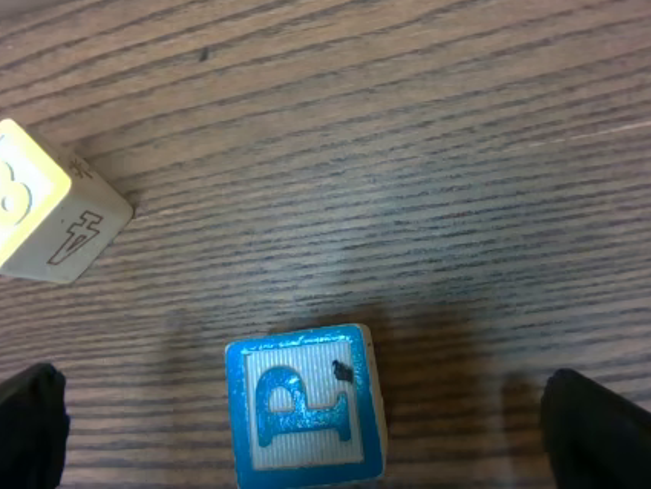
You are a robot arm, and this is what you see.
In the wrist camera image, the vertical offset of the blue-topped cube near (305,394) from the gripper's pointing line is 0.4 cm down.
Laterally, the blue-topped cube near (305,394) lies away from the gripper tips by 0.2 cm to the left.
